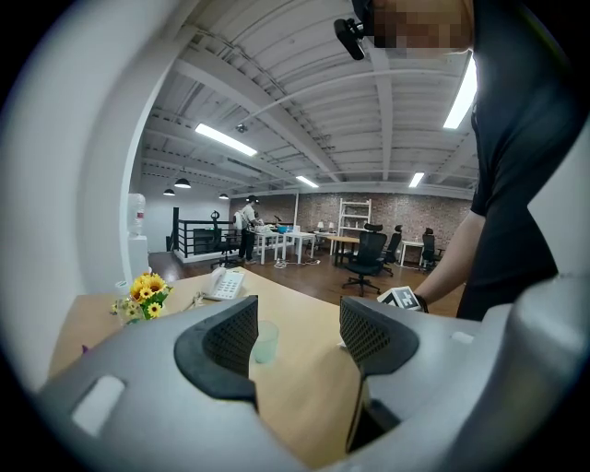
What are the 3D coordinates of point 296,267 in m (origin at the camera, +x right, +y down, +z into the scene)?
(-0.006, 0.830, 3.242)

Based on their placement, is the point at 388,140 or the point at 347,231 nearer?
the point at 388,140

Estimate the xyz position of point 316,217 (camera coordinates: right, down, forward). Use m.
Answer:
(0.794, -0.627, 5.455)

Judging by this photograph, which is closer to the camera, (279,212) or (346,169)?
(346,169)

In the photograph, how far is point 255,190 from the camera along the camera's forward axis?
6.101 meters

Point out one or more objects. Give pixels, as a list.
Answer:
- cup (266, 340)

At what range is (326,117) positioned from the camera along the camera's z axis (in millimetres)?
2004

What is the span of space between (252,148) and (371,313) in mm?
2885

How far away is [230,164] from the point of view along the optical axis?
12.706ft

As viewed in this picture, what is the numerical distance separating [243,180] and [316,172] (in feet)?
9.604

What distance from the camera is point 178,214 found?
3.154 m

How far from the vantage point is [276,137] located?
2.805 meters

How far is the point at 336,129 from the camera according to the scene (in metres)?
2.300

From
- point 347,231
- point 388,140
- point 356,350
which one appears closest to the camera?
point 356,350

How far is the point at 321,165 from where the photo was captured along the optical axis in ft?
11.410

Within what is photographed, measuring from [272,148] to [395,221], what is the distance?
451.3cm

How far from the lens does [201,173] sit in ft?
14.857

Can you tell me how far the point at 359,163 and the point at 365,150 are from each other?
73.5cm
